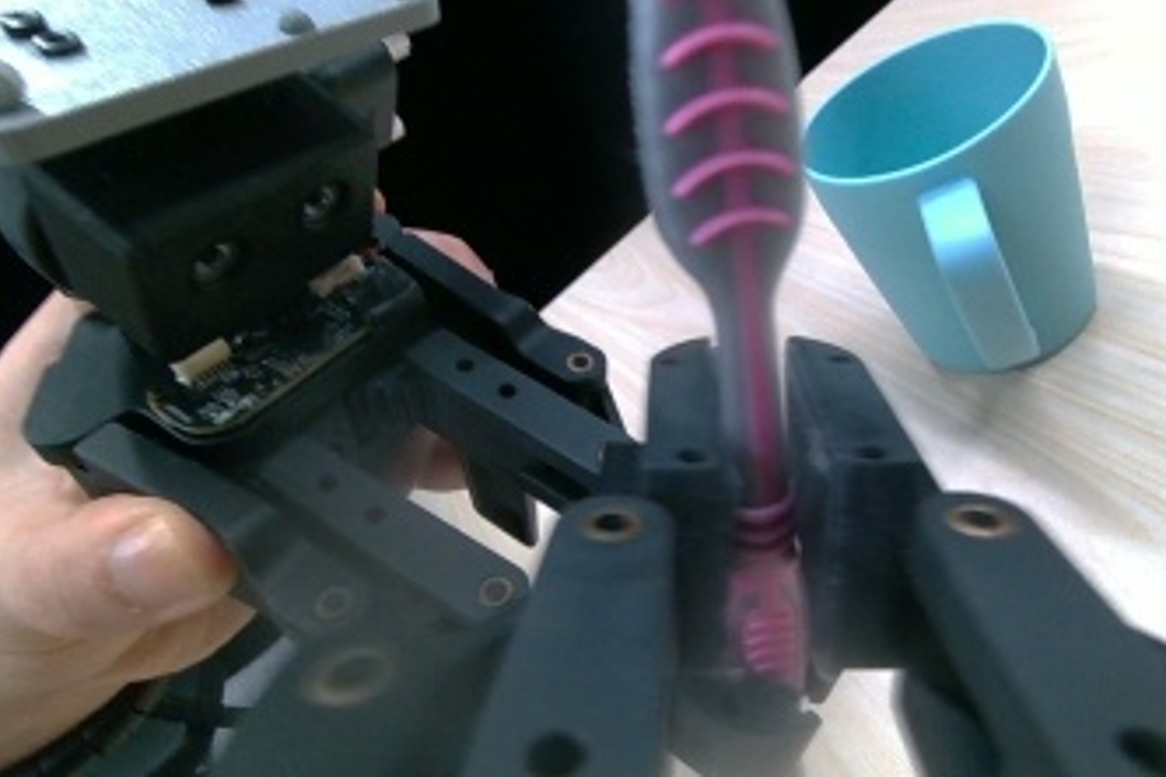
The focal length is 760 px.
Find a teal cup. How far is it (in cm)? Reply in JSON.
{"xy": [999, 271], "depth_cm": 21.0}
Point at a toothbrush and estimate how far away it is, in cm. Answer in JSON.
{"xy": [716, 71], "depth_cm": 7.4}
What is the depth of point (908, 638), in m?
0.078
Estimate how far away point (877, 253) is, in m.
0.261
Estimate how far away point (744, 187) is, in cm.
7.7
